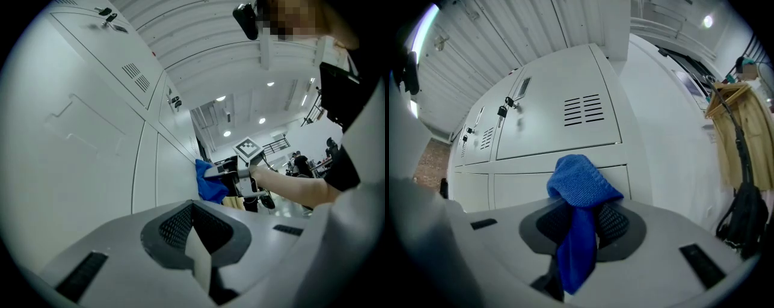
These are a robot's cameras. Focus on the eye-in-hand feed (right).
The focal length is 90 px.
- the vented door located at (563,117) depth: 15cm
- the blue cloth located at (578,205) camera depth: 8cm
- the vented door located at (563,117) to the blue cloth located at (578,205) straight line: 14cm
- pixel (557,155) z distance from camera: 14cm
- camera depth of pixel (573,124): 14cm
